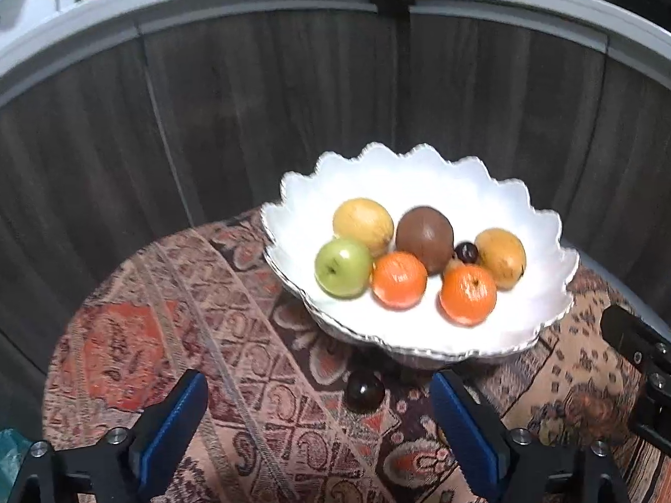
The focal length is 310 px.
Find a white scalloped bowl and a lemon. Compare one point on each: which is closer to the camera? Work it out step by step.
White scalloped bowl: pixel (422, 163), depth ≈ 33.5 cm
Lemon: pixel (363, 219), depth ≈ 26.3 cm
Compare the depths: 26.3 < 33.5
Answer: lemon
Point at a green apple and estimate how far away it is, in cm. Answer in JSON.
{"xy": [343, 269], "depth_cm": 23.9}
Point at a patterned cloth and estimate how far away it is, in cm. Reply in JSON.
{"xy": [221, 330], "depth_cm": 25.6}
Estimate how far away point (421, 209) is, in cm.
26.3
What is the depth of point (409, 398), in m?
0.205
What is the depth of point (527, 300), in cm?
23.0
